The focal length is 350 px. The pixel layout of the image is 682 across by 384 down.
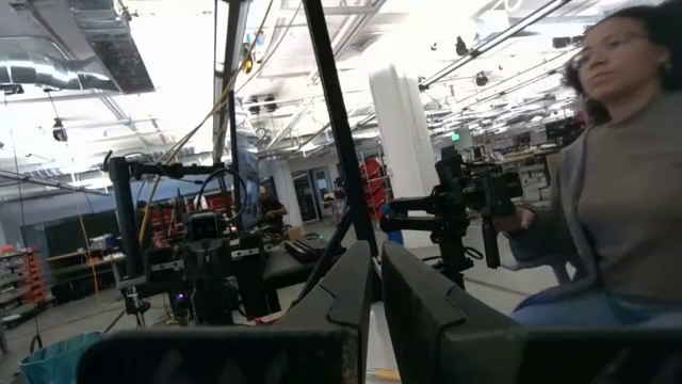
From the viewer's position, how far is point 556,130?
471.2 cm

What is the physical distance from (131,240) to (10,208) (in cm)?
430.5

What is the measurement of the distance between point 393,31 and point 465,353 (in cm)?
431.9

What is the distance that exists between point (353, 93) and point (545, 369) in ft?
16.42

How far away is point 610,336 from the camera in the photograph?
3.5 cm

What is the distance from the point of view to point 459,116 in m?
4.87

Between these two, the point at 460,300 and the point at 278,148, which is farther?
the point at 278,148

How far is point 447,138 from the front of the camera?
490.3 centimetres

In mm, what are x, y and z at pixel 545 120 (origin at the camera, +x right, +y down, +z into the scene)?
(2776, -1037, 4732)

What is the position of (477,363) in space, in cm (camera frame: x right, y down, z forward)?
(1.7, 2.2, 4.5)

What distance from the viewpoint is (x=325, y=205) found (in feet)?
15.91

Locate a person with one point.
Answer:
(612, 192)

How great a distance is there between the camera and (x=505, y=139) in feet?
15.83

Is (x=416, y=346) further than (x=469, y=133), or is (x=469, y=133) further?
(x=469, y=133)

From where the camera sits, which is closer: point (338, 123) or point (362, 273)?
point (362, 273)

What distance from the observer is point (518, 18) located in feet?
12.40

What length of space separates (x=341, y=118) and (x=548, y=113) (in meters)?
4.96

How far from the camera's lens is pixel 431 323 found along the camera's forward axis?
0.199 ft
